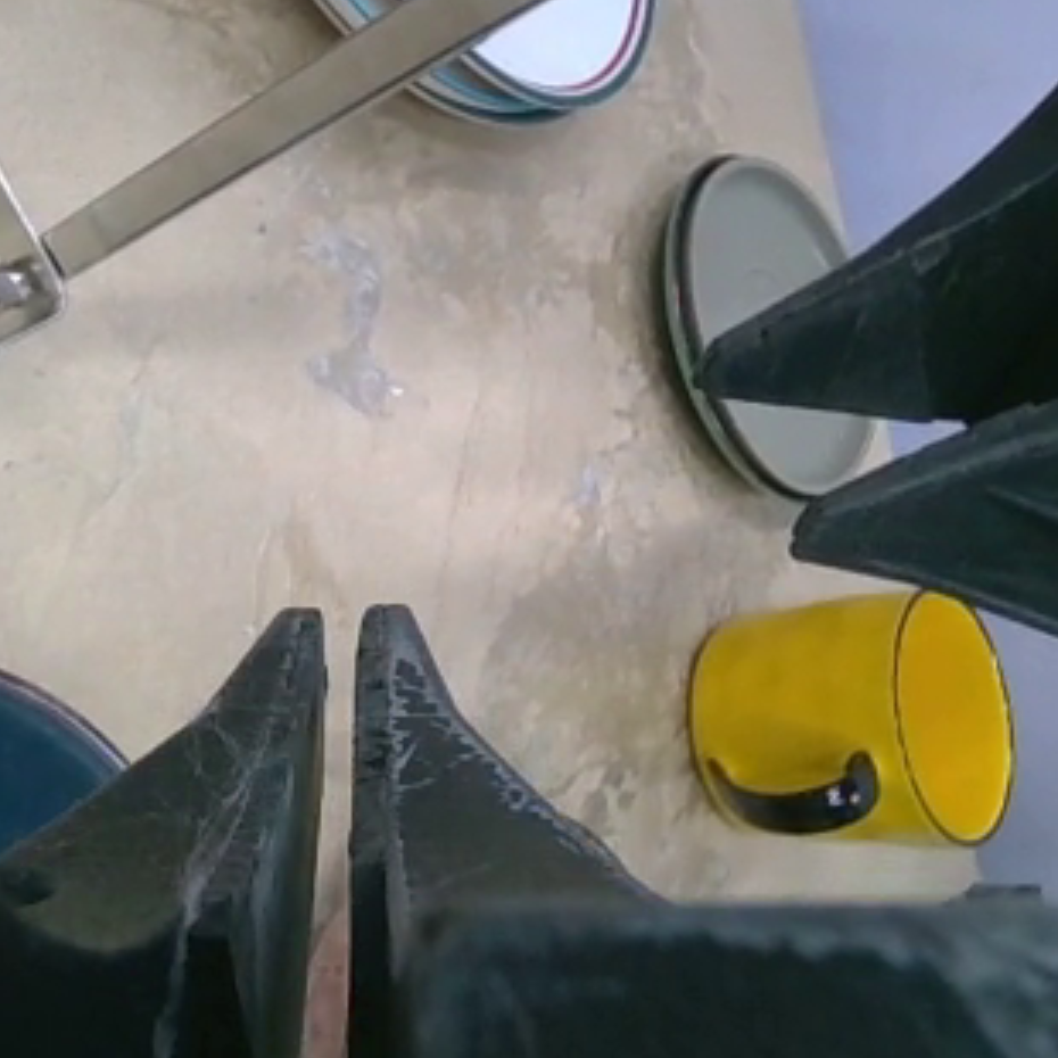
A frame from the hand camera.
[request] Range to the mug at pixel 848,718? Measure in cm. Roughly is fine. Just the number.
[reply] 43
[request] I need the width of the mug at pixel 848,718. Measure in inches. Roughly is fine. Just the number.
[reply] 4
